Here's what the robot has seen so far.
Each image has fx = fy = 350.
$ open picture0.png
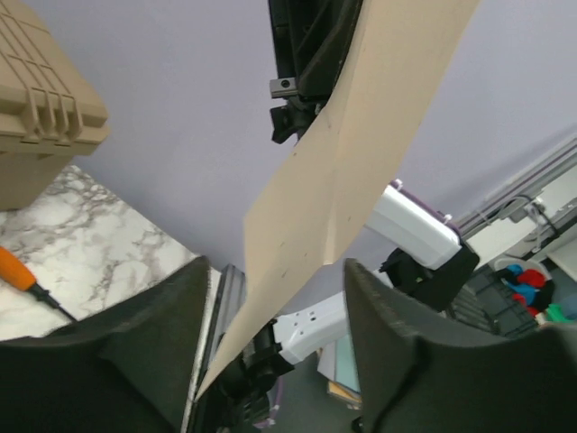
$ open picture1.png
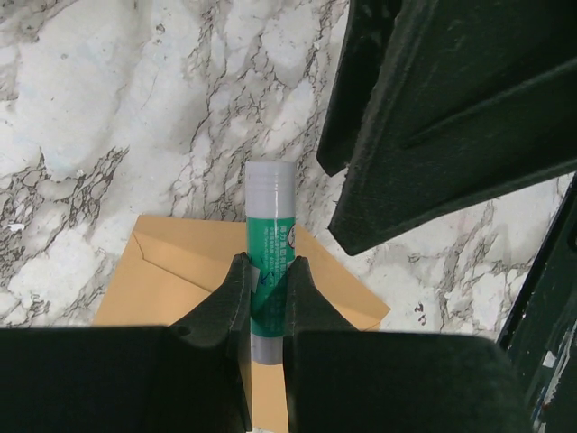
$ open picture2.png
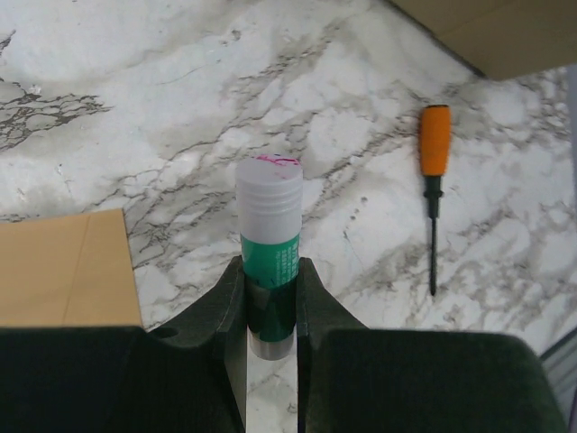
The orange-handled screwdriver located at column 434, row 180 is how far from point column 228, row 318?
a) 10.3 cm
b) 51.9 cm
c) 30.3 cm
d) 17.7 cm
c)
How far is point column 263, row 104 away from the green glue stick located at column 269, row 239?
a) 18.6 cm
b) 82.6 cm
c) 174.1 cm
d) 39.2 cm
a)
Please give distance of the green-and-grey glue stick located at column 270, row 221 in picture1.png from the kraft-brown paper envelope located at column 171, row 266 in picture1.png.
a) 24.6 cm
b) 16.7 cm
b)
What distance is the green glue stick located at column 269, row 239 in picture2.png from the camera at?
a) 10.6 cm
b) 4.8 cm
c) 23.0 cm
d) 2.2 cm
a)
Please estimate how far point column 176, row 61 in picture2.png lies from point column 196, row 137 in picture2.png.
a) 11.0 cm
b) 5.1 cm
b)
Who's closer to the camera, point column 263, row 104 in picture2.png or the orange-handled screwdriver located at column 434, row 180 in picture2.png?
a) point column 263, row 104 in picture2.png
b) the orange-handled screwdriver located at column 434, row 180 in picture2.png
a)
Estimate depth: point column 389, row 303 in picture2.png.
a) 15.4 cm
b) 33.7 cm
b)
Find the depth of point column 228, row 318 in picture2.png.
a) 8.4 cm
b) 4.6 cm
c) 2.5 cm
a)
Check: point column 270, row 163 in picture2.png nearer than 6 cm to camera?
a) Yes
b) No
b)
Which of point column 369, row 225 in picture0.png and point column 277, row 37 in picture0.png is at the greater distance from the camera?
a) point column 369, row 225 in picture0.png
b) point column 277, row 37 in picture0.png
a)
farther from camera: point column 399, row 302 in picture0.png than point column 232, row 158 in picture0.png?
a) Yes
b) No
b)
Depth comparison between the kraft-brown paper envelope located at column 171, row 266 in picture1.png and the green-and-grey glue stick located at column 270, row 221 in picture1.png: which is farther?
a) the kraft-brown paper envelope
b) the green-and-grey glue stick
a)
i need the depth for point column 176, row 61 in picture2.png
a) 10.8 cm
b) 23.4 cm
b)
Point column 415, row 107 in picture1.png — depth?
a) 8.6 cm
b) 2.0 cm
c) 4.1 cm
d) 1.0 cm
a)
